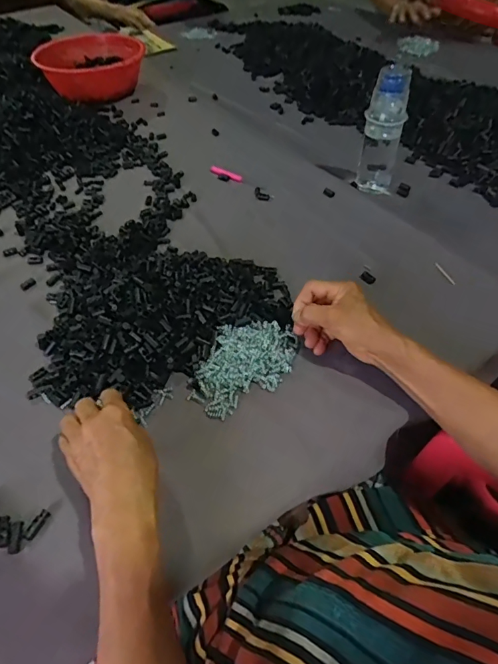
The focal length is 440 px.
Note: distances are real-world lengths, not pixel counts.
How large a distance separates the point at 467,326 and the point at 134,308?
0.423 meters

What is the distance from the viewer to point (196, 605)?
0.433 meters

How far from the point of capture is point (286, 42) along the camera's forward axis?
115.5 cm

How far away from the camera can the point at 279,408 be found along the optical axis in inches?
18.23

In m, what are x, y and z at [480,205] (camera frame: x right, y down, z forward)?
(0.385, -0.210, 0.728)

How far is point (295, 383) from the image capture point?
478 mm

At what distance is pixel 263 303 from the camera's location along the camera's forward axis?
1.753 feet

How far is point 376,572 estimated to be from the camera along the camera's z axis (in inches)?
12.87

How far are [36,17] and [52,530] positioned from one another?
1.660 m

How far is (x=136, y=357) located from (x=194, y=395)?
0.252 ft

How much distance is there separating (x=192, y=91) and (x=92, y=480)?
971 mm

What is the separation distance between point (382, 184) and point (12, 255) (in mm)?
607

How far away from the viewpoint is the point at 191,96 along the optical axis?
0.991m

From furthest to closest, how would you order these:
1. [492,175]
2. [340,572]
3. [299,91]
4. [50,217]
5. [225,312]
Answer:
[299,91] > [492,175] > [50,217] > [225,312] > [340,572]

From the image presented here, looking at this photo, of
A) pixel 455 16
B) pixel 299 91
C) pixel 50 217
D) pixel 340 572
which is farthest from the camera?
pixel 455 16

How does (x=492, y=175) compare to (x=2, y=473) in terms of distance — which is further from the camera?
(x=492, y=175)

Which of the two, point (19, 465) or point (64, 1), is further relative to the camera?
point (64, 1)

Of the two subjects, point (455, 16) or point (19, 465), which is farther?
point (455, 16)

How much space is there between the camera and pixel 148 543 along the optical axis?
12.54 inches

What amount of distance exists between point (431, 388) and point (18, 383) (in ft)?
1.413

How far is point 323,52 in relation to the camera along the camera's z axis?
1074 millimetres

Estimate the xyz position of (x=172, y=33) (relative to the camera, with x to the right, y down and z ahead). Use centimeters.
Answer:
(-24.3, -94.6, 138.8)

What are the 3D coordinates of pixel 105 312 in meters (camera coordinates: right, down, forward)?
(-0.158, -0.022, 0.482)
